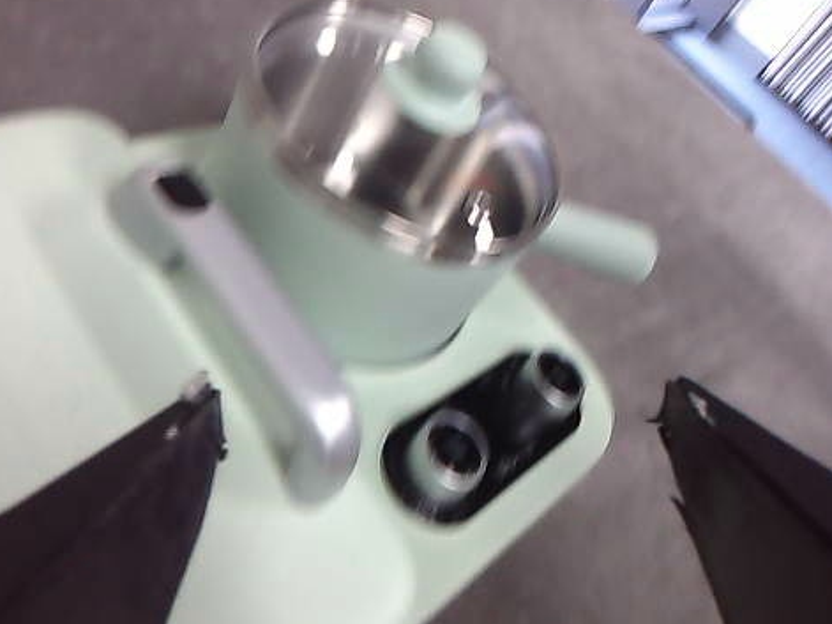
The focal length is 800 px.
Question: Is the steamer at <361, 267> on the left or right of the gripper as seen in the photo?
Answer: I'm going with left.

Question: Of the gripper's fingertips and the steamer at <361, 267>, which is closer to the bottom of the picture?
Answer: The gripper's fingertips are nearer the bottom of the picture than the steamer at <361, 267>.

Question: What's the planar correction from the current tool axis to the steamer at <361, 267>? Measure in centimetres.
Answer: Move the gripper 3.5 centimetres to the left and 6.4 centimetres down.

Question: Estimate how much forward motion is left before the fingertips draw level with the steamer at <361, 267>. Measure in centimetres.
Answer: Approximately 19.5 centimetres.

